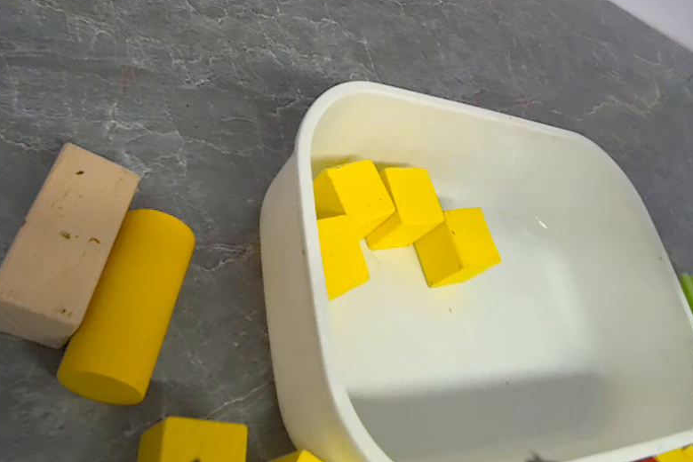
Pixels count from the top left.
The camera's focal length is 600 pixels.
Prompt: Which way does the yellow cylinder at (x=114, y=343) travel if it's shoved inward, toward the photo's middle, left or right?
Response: right

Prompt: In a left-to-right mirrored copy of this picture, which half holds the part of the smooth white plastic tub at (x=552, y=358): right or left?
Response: left

